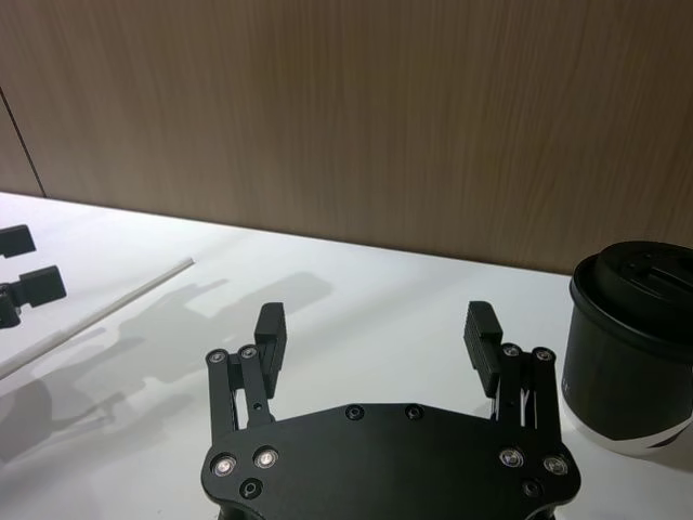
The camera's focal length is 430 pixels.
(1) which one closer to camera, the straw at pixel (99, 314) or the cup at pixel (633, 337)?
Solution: the cup
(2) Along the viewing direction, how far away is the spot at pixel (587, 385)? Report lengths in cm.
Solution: 23.4 cm
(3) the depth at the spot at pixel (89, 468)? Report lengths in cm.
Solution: 25.1 cm
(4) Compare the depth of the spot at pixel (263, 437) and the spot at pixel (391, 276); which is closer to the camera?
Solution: the spot at pixel (263, 437)
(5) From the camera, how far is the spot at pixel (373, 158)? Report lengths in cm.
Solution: 40.4 cm
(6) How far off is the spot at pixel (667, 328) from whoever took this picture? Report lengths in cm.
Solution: 19.6 cm
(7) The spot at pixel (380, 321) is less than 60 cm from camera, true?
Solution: yes
